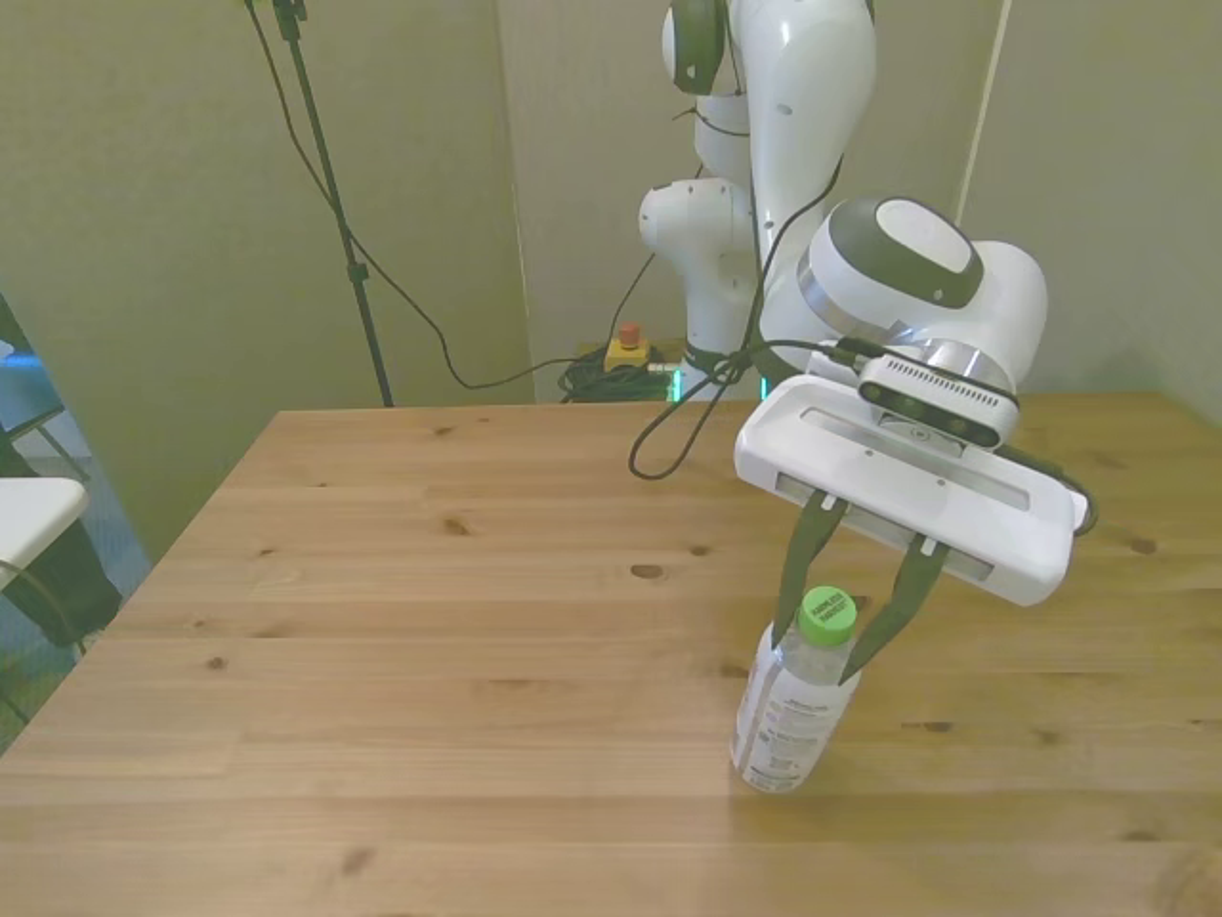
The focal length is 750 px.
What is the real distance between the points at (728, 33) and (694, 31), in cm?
3.4
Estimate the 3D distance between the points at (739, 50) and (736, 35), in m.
0.01
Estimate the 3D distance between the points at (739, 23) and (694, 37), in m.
0.05
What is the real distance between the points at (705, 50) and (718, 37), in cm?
1.8
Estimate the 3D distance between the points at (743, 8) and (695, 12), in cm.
4.8
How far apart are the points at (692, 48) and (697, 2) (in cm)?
3.9
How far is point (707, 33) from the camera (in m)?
0.73
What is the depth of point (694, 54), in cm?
74.9
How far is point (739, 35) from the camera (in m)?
0.73
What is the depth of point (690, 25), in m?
0.74
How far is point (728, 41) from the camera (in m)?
0.73
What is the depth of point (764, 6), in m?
0.63
